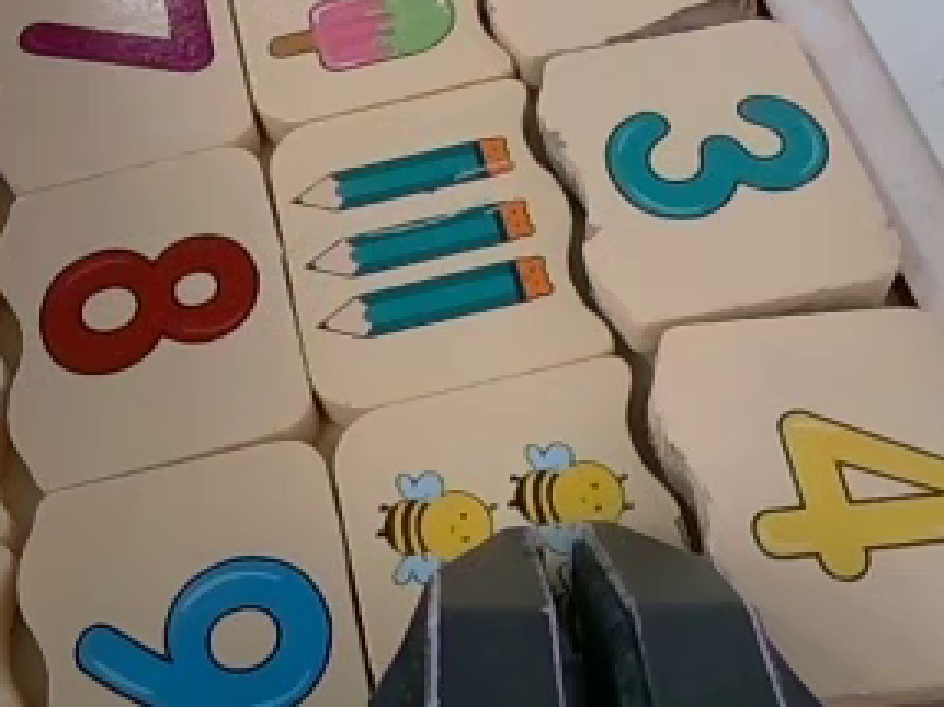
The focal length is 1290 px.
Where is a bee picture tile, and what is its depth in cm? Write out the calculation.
Position in the image: (485, 498)
Edges: (350, 553), (641, 448)
Span in the image = sqrt((641 - 350)**2 + (553 - 448)**2) = 309 px
Real span ~ 2.7 cm
Distance from the camera = focal length * real span / span in the image = 1290 * 2.7 / 309 = 11.3 cm
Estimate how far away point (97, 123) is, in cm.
13.6
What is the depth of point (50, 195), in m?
0.132
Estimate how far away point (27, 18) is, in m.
0.145
